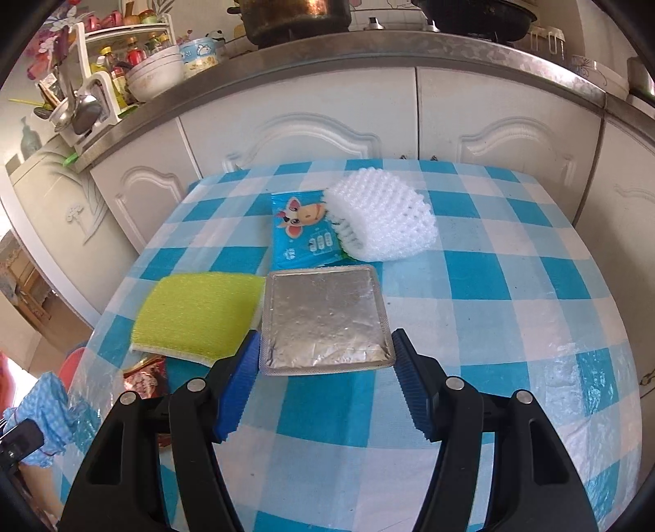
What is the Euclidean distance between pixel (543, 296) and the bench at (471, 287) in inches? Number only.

3.0

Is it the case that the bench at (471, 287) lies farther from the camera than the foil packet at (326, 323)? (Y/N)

Y

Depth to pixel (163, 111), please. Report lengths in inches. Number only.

12.3

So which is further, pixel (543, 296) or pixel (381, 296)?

pixel (543, 296)

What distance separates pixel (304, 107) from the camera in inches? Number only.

13.1

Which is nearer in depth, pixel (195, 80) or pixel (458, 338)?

pixel (458, 338)

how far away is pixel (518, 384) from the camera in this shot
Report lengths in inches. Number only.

4.9

